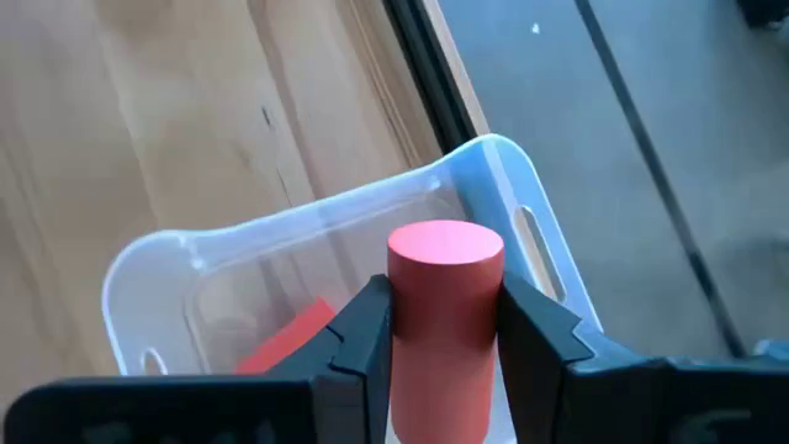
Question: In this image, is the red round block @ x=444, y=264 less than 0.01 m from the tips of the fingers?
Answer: No

